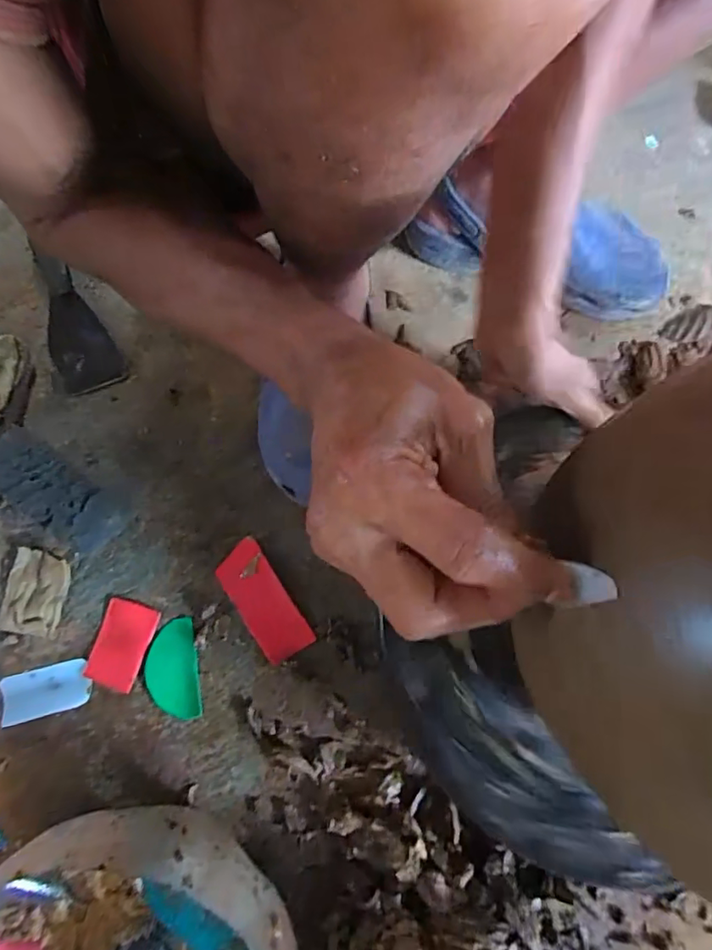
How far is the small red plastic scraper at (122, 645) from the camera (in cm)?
48.6
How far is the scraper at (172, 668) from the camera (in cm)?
48.2
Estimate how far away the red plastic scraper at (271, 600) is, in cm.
49.6
